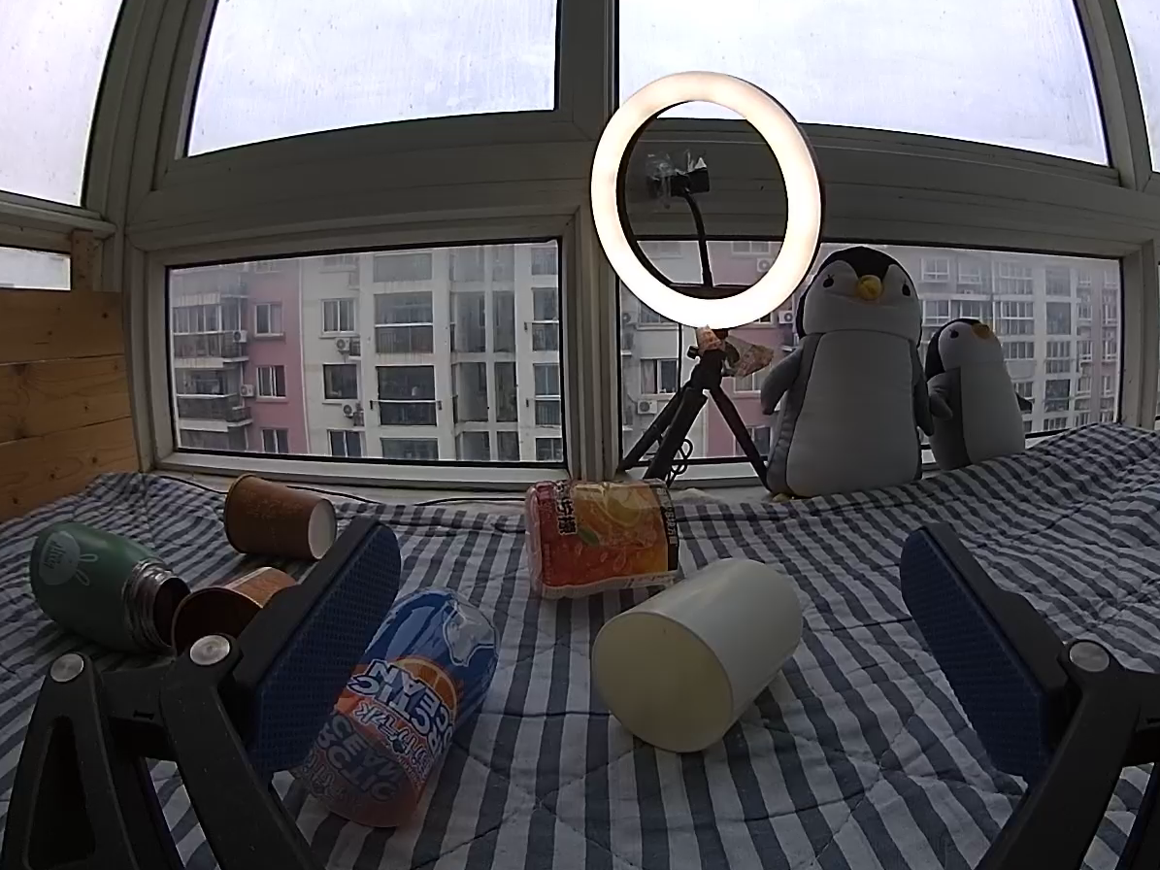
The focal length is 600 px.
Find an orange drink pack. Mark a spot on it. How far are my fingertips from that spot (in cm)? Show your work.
Where the fingertips would meet: pixel (651, 515), depth ≈ 12.9 cm
Orange drink pack: pixel (602, 535), depth ≈ 39.1 cm
Forward = object depth - fingertip depth = 39.1 - 12.9 = 26.2 cm
Right of the fingertips ≈ -3.1 cm
Down from the fingertips ≈ 8.8 cm
Straight-line distance = √(forward² + right² + down²) = √(26.2² + (-3.1)² + 8.8²) = 27.8 cm
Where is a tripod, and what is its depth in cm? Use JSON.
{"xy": [705, 376], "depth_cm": 64.1}
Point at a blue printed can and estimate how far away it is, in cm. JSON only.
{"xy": [397, 706], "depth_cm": 18.9}
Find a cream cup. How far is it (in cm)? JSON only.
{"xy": [694, 653], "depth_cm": 23.0}
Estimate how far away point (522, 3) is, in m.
0.704
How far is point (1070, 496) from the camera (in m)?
0.498
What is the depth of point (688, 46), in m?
0.743
